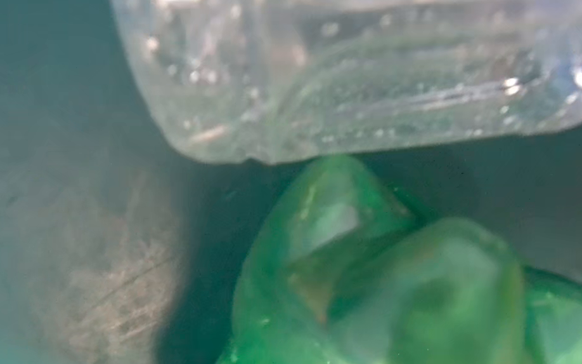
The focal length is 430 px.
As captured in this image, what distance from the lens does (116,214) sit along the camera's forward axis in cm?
10.6

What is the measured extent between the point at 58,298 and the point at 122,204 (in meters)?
0.031

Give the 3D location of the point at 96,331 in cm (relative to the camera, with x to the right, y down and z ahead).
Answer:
(-5.3, 3.8, 10.9)

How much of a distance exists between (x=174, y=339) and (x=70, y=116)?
0.059 m

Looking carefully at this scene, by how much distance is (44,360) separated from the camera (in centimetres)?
11.0

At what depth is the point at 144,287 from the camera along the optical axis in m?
0.108

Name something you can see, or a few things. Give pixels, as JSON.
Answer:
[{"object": "green bottle", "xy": [388, 349]}]

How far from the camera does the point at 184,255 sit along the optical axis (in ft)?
0.353

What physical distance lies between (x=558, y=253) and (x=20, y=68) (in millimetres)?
138

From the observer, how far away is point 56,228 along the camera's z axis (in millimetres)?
106

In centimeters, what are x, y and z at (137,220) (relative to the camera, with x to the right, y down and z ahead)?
(-4.0, 1.0, 10.6)

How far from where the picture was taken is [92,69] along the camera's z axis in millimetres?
102

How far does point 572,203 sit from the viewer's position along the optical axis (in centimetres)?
10.8

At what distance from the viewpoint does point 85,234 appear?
0.106 meters
